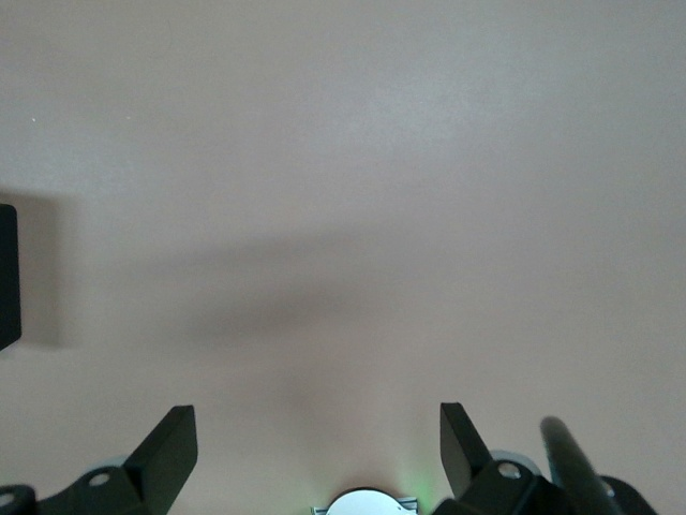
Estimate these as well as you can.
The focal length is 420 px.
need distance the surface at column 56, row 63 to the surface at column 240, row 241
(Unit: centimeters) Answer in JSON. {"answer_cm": 36.0}
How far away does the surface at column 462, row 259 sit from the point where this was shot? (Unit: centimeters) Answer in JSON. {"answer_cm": 62.6}
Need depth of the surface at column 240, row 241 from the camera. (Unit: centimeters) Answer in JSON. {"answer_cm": 63.3}
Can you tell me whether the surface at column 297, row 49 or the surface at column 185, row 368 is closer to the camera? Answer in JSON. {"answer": "surface at column 297, row 49"}
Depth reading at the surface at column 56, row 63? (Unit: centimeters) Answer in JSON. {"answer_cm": 58.6}
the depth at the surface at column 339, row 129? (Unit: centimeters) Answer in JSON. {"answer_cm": 59.2}
